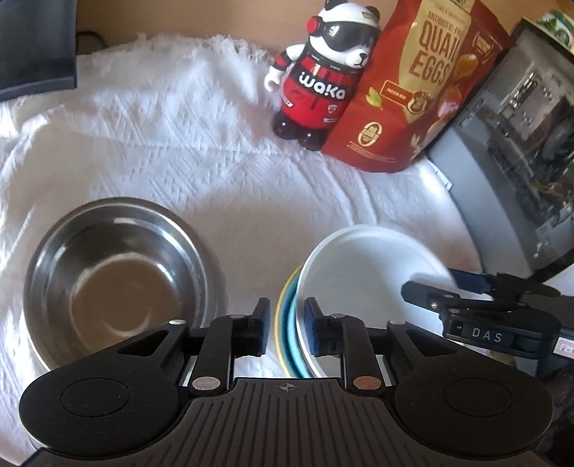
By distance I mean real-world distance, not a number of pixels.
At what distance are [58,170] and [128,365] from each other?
0.317 m

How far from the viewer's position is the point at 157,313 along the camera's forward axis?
22.8 cm

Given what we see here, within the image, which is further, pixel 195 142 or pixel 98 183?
pixel 195 142

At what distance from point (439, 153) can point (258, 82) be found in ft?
1.236

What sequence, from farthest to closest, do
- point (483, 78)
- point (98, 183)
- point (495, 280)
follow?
point (483, 78) → point (98, 183) → point (495, 280)

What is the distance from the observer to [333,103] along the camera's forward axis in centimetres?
33.9

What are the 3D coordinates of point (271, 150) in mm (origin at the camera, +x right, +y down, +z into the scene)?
(-23, -123, 391)

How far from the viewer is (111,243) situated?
223 millimetres

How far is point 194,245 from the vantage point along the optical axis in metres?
0.218

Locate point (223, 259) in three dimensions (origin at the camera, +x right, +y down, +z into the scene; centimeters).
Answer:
(-6.8, 2.7, 28.7)

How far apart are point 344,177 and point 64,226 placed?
14.93 inches

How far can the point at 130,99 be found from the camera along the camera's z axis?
0.304 m

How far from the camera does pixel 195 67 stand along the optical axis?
336 millimetres

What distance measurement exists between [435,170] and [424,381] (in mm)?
526

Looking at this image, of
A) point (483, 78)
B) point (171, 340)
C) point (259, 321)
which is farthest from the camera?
point (483, 78)

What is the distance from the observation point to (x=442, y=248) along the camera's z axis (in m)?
0.411

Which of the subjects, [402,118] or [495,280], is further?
[402,118]

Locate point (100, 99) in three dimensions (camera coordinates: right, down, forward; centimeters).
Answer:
(-26.2, -19.0, 28.2)

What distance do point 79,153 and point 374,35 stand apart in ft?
1.287

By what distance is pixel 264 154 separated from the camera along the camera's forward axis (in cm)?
38.7

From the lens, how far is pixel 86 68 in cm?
25.0

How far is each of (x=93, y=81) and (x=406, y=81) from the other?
42.9 cm
